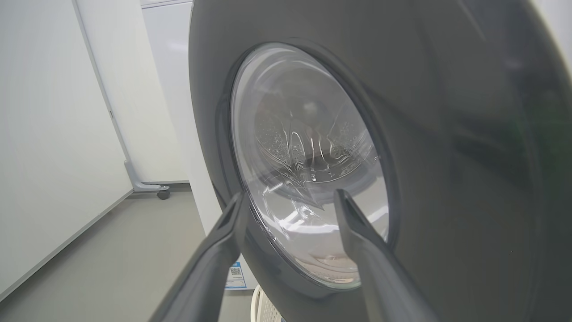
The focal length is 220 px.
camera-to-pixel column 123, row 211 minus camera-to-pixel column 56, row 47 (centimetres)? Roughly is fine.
About 28cm further away.
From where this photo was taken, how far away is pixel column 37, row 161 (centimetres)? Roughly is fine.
Approximately 74cm.
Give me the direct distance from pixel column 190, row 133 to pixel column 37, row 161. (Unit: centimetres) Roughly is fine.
My estimate is 77cm.
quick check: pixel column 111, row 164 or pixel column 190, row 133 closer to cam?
That's pixel column 190, row 133.
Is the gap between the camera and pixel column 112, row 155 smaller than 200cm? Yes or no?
yes
